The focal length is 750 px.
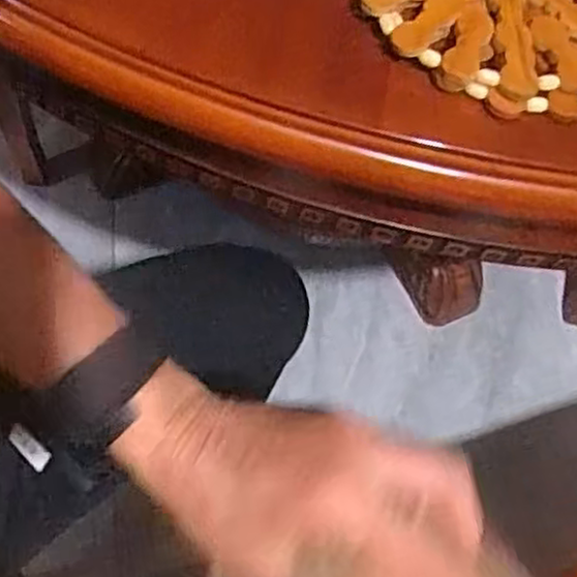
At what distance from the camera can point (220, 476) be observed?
1.034ft

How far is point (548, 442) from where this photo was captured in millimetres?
1103

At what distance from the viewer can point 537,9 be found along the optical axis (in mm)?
365

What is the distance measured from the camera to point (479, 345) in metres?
1.115

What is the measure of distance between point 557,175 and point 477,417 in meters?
0.772

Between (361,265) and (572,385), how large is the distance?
1.063ft

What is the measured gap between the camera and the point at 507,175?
13.76 inches

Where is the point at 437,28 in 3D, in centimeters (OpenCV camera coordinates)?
(6.8, -12.3, 35.6)

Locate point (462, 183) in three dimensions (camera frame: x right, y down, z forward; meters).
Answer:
(0.078, -0.049, 0.355)

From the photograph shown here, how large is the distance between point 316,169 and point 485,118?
0.079 metres

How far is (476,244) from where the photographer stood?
408 mm

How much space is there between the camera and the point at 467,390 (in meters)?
1.090

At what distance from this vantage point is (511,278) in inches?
45.04

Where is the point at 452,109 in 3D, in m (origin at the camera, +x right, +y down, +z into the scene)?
(0.074, -0.084, 0.353)

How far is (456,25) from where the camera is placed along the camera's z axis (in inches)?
13.99

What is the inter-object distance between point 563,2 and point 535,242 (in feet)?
0.382

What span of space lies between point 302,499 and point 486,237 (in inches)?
6.79

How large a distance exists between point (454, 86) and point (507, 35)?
0.113 feet
